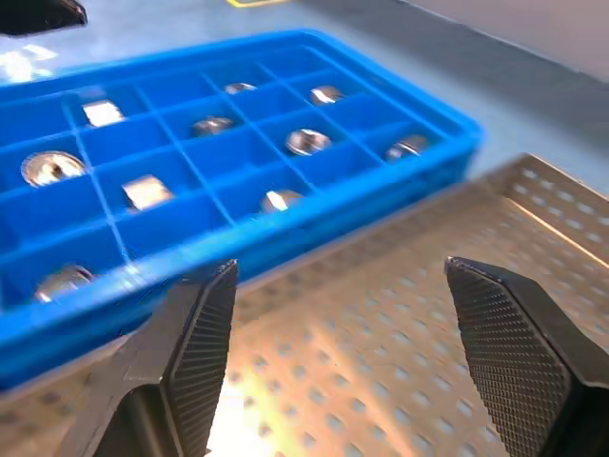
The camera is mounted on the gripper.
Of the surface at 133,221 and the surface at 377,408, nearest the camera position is the surface at 377,408.
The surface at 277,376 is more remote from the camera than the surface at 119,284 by 3 centimeters.
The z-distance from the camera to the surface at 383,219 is 27 centimeters.
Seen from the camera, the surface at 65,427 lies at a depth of 16 centimeters.
